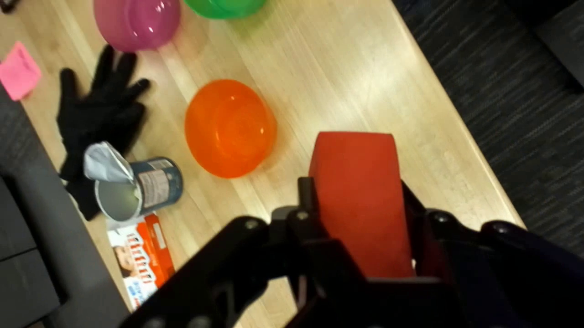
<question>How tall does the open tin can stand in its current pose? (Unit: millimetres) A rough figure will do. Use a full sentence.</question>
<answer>The open tin can rises 89 mm from the table.</answer>
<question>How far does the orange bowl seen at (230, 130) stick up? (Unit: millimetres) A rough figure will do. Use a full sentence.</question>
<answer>As it sits, the orange bowl seen at (230, 130) is 38 mm tall.</answer>
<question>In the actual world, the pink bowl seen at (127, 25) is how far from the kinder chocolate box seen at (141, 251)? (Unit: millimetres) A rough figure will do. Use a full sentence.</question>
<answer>The straight-line distance between the pink bowl seen at (127, 25) and the kinder chocolate box seen at (141, 251) is 341 mm.</answer>
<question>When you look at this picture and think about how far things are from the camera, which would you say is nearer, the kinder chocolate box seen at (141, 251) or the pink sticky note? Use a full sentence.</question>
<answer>In the depth comparison of the kinder chocolate box seen at (141, 251) and the pink sticky note, the closer one is the kinder chocolate box.</answer>
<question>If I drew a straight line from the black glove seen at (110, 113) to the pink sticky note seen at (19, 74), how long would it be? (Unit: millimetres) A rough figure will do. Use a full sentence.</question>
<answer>The 3D distance between the black glove seen at (110, 113) and the pink sticky note seen at (19, 74) comes to 244 mm.</answer>
